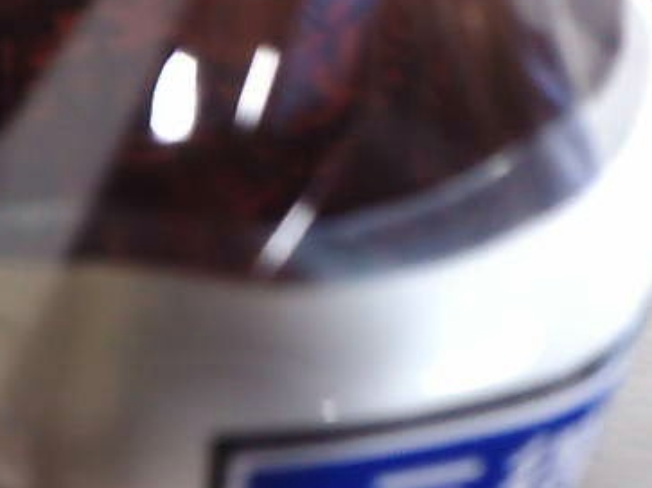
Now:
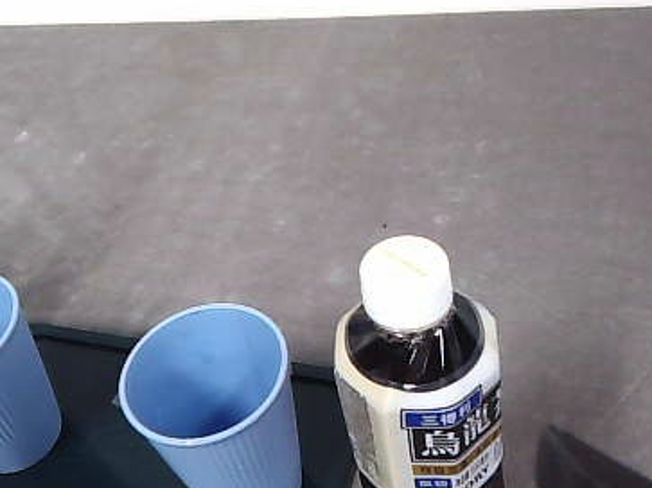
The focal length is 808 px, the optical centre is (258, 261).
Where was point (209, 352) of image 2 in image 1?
out of view
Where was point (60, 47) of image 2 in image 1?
out of view
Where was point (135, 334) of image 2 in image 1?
out of view
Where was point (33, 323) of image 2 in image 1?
out of view
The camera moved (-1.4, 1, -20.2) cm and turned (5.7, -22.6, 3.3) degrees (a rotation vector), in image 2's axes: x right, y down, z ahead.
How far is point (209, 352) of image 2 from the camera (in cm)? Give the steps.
In image 1: out of view, so can't triangulate
Depth by eye: about 42.9 cm
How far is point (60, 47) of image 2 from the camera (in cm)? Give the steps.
In image 1: out of view, so can't triangulate
Depth by eye: about 85.6 cm
